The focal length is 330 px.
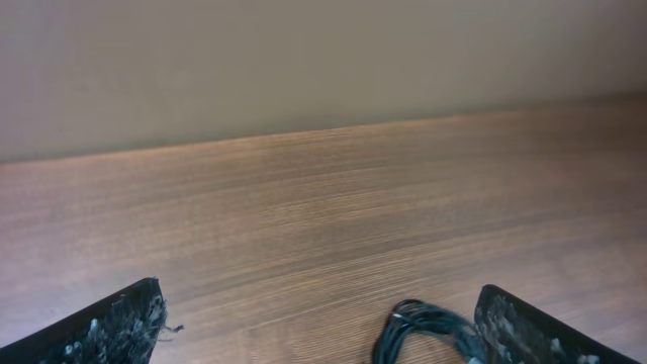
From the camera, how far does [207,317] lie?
32.7 cm

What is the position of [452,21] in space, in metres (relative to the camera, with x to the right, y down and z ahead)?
(0.182, -0.228, 0.461)

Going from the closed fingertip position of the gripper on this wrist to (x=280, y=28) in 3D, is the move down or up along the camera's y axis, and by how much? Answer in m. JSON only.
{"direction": "up", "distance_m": 0.225}

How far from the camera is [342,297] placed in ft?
1.157

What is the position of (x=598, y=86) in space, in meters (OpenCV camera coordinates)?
(0.554, -0.194, 0.652)

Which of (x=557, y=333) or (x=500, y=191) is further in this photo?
(x=500, y=191)

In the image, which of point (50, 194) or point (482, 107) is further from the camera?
point (482, 107)

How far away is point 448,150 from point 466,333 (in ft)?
0.955

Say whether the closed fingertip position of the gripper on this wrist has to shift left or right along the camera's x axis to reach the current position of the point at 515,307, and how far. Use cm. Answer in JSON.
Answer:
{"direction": "right", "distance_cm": 4.7}

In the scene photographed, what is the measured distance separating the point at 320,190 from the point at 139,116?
10.55 inches

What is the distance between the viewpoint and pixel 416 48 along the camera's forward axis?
1.572ft

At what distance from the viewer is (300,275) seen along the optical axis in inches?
14.37

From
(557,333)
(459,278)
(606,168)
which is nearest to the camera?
(557,333)

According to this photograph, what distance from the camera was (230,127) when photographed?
50.0 centimetres

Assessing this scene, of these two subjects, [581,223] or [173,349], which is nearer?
[173,349]

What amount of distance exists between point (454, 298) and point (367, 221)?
0.133 meters

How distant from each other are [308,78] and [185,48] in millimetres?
166

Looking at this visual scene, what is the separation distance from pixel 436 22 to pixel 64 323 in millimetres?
510

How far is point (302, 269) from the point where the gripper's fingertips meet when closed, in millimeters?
283

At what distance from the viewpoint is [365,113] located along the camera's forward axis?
0.551m

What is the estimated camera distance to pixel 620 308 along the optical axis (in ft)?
1.220

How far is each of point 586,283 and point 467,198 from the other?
0.546 ft

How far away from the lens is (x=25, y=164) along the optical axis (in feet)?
1.418

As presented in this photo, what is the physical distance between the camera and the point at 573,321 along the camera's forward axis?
35.7cm

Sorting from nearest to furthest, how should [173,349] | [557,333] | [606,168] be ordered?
[557,333], [173,349], [606,168]

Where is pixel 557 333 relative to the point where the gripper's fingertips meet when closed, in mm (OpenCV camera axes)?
(48, -3, -30)

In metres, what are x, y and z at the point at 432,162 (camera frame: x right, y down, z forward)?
(0.166, -0.031, 0.503)
